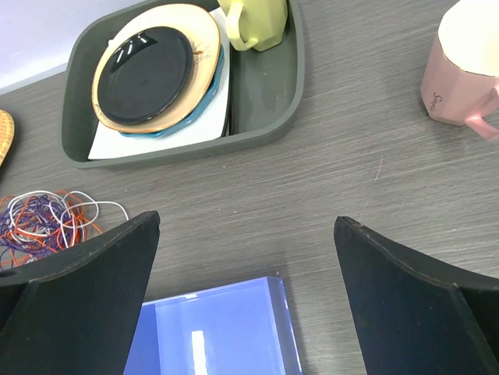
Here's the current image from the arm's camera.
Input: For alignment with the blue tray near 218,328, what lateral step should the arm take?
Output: I'd say 3.4 centimetres to the left.
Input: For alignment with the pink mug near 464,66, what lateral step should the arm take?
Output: I'd say 17.3 centimetres to the right.
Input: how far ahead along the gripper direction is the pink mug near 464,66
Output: Looks like 14.7 centimetres.
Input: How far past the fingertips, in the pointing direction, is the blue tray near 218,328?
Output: About 1.7 centimetres.
